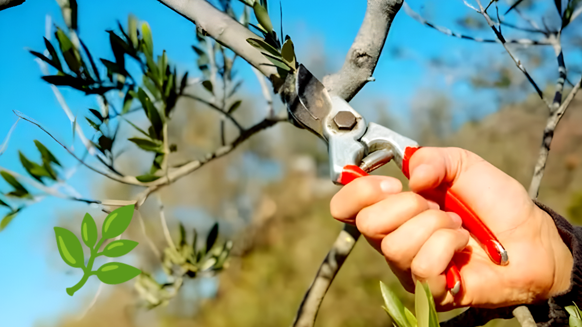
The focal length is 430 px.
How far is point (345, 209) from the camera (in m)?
0.253
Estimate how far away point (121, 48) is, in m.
0.359
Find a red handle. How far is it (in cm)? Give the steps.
Position in the image: (450, 270)
Opposite edges: (346, 165), (460, 287)
Span in the image = √((460 - 346)² + (287 - 165)²) = 167 px
Real span ≈ 9.8 cm
Depth = focal length · real span / span in the image = 430 · 9.8 / 167 = 25.2 cm
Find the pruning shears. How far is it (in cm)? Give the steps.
Position in the image: (374, 153)
Opposite edges: (294, 85), (507, 263)
Span in the image = √((507 - 294)² + (263 - 85)²) = 278 px
Real span ≈ 18.8 cm
Depth = focal length · real span / span in the image = 430 · 18.8 / 278 = 29.1 cm
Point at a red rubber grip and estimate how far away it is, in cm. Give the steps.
Position in the image: (465, 216)
Opposite edges: (404, 149), (507, 262)
Span in the image = √((507 - 404)² + (262 - 149)²) = 153 px
Real span ≈ 9.6 cm
Depth = focal length · real span / span in the image = 430 · 9.6 / 153 = 27.0 cm
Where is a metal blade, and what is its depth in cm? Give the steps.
Position in the image: (311, 101)
Opposite edges: (304, 66), (319, 136)
Span in the image = √((319 - 304)² + (136 - 66)²) = 72 px
Real span ≈ 5.0 cm
Depth = focal length · real span / span in the image = 430 · 5.0 / 72 = 29.9 cm
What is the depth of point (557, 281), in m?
0.311
